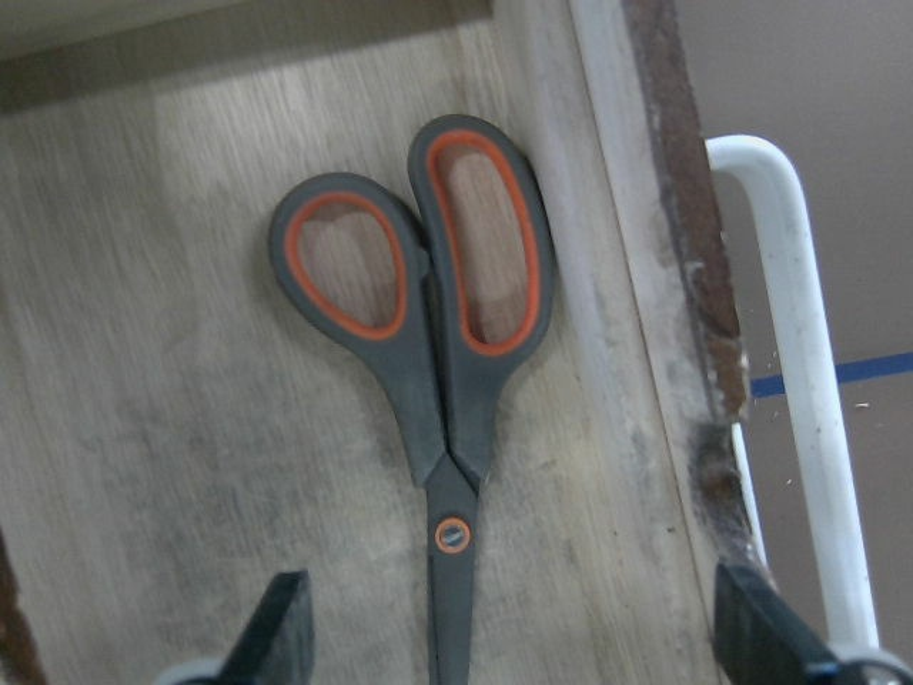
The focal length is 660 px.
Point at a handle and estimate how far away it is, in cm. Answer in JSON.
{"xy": [477, 364], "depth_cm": 19.0}
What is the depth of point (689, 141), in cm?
12.8
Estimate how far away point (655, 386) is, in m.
0.159
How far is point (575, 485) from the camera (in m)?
0.205
